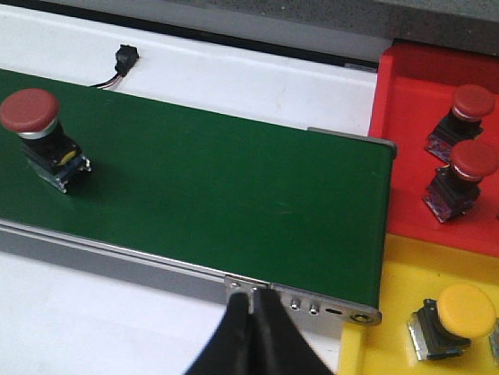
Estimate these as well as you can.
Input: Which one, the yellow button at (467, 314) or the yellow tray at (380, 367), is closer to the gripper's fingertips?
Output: yellow button
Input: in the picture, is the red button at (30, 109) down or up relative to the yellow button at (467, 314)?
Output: up
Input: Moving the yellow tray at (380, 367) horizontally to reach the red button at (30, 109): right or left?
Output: left
